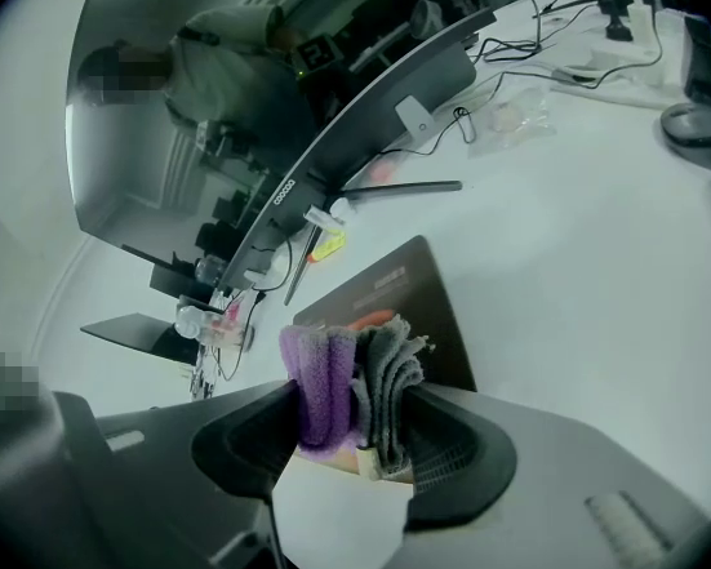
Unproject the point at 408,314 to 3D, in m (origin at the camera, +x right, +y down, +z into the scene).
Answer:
(0.045, 0.025, 0.160)

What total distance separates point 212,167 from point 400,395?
0.968 feet

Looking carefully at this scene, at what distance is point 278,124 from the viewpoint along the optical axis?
0.534 feet

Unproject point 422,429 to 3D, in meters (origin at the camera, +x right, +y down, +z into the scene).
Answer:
(0.027, 0.058, 0.066)

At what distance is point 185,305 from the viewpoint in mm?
744

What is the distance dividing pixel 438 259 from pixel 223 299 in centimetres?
99.5

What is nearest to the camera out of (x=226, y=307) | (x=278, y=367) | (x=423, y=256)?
(x=423, y=256)

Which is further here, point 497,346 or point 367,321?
point 367,321

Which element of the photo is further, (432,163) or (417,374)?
(432,163)

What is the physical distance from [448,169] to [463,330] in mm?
172

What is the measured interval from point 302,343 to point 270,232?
0.31 metres

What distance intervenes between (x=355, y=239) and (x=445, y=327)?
0.579ft

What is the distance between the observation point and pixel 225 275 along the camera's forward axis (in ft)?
1.15

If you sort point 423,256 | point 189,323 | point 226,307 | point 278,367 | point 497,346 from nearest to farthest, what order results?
1. point 497,346
2. point 423,256
3. point 278,367
4. point 189,323
5. point 226,307

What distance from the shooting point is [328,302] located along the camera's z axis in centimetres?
25.4

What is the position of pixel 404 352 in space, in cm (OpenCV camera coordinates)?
(2.3, 3.3, 8.9)

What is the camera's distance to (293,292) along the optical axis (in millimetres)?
350

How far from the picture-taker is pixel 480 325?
0.385ft

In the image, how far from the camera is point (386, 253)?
0.691 ft

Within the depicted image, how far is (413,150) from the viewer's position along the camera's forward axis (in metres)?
0.24

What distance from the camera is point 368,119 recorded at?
221mm

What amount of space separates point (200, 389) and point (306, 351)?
1.27 meters

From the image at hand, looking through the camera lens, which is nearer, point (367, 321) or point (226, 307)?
point (367, 321)
